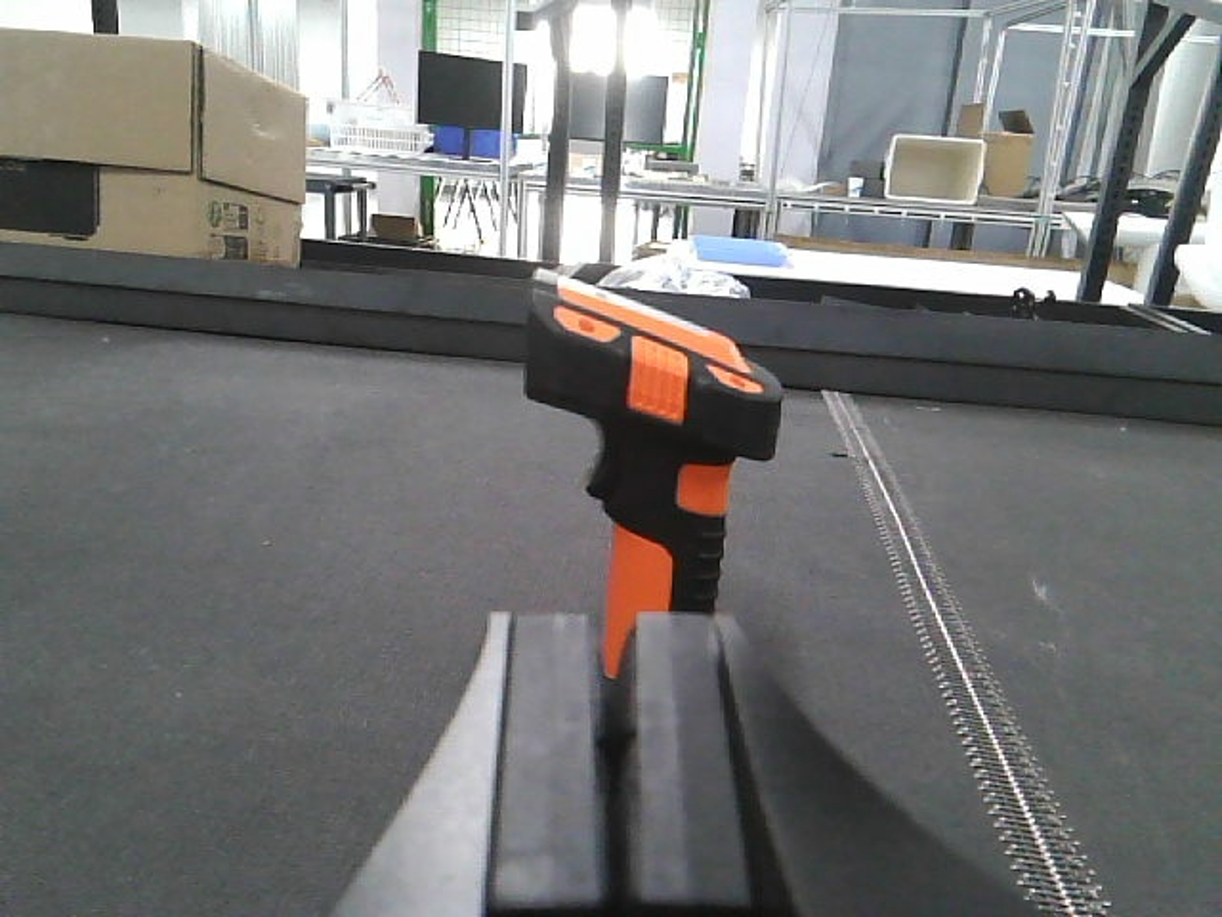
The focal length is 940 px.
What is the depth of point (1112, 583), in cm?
56.1
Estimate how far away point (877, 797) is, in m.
0.080
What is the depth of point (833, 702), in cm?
42.5
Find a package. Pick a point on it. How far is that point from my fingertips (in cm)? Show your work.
Where the fingertips would meet: pixel (610, 665), depth ≈ 12.0 cm
Package: pixel (142, 144), depth ≈ 98.4 cm
Ahead = object depth - fingertip depth = 98.4 - 12.0 = 86.4 cm
Right of the fingertips ≈ -48.5 cm
Down from the fingertips ≈ -32.8 cm
Straight-line distance = sqrt(ahead^2 + right^2 + down^2) = sqrt(86.4^2 + (-48.5)^2 + (-32.8)^2) = 104.4 cm
